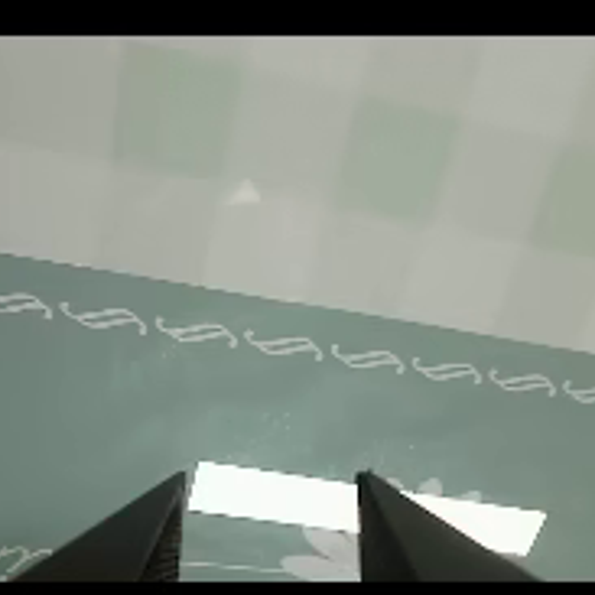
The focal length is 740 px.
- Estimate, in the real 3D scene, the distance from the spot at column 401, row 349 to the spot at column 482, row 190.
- 7.0 centimetres
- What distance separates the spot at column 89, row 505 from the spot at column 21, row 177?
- 14.1 centimetres
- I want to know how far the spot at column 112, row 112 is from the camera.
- 25.7 centimetres
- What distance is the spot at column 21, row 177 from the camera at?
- 25.9 centimetres
